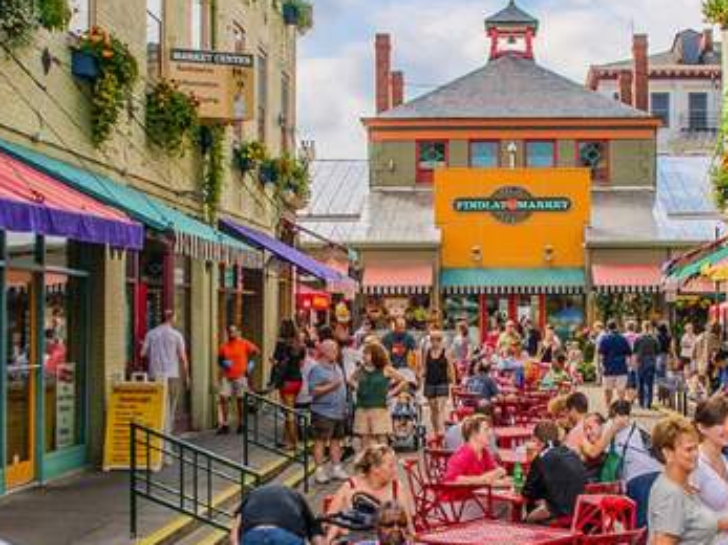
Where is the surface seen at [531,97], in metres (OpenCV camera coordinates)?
(6.03, -6.29, 49.48)

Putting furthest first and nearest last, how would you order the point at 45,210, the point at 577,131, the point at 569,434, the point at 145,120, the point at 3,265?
1. the point at 577,131
2. the point at 145,120
3. the point at 3,265
4. the point at 569,434
5. the point at 45,210

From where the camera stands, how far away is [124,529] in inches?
475

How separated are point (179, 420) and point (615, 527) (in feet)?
39.6

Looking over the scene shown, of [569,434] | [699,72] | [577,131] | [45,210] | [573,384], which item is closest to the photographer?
[45,210]

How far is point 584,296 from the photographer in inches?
1689

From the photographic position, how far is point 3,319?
543 inches

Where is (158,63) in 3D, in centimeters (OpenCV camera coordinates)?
(-275, -281, 1895)

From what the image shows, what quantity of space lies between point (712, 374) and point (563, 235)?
22185mm

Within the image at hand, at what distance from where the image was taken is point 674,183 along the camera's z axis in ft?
162

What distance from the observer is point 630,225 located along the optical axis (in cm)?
4434

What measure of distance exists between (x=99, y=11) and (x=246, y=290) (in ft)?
35.6

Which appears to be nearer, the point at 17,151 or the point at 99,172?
the point at 17,151

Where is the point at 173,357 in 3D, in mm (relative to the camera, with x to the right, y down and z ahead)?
(-2403, 1074, 17907)

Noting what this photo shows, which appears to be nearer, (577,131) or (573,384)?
(573,384)

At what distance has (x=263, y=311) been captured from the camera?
27.5 metres

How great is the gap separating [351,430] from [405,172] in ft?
98.6

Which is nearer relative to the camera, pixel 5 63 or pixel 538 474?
pixel 538 474

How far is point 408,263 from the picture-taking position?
4307 cm

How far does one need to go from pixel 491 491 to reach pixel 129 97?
8.64m

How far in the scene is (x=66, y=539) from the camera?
450 inches

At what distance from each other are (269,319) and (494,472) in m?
18.1

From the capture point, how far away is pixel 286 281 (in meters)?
31.5
